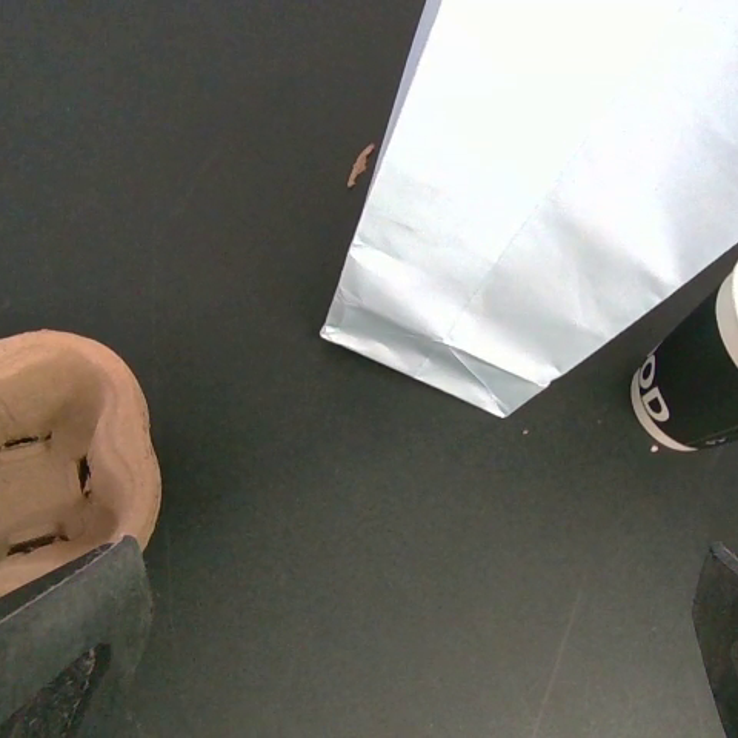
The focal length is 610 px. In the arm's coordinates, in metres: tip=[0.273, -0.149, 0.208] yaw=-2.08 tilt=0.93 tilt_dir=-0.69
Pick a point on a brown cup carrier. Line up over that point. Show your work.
Brown cup carrier: at (40, 457)
Going straight down, the gripper lands at: (322, 638)
Error right in the image ≈ -0.127 m
Error up in the image ≈ 0.067 m
Image right, in the arm's axes = (cos(yaw), sin(yaw)) = (cos(-2.08), sin(-2.08)) = (-0.487, -0.873)
Image up, in the arm's axes = (-sin(yaw), cos(yaw)) = (0.873, -0.487)
Move = error right × image right + error up × image up = -0.127 × (-0.487, -0.873) + 0.067 × (0.873, -0.487) = (0.120, 0.078) m
Goal = tip + move = (0.273, -0.149) + (0.120, 0.078) = (0.393, -0.071) m
Length of the move = √(0.120² + 0.078²) = 0.143 m
Lined up before moving (within 0.02 m)? 0.143 ≥ 0.02, so no
